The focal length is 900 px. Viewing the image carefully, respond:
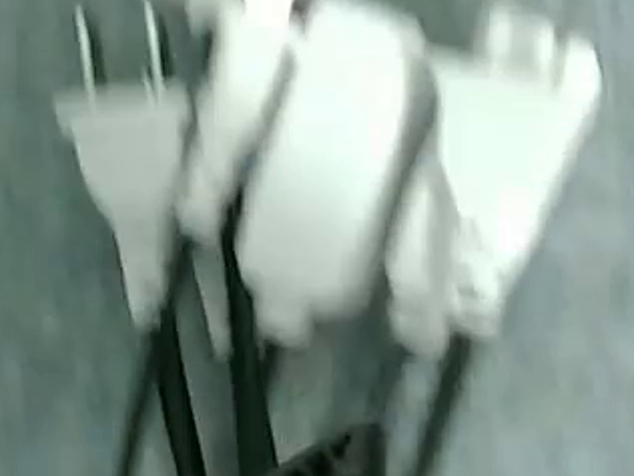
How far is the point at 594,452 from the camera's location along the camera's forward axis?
0.166 metres

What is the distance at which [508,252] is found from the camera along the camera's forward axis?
5.72 inches

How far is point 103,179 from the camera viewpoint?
0.169 meters

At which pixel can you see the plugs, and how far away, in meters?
[336, 163], 0.155 meters

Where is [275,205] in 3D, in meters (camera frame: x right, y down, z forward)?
(-0.007, -0.005, 0.158)

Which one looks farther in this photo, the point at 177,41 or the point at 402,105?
the point at 177,41

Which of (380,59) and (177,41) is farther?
(177,41)

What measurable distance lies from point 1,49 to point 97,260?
0.048 metres

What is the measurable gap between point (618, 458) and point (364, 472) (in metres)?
0.077

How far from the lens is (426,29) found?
0.178 metres

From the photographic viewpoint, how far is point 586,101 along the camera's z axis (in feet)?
0.472

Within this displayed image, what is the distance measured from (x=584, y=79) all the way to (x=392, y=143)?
3.4 cm

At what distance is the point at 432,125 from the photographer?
0.154m

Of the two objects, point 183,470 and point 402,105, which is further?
point 183,470

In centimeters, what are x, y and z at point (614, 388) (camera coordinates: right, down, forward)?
(5.7, 2.9, 16.6)

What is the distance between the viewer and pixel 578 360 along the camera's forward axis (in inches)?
6.61

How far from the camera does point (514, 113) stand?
143 millimetres

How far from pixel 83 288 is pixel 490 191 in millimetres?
94
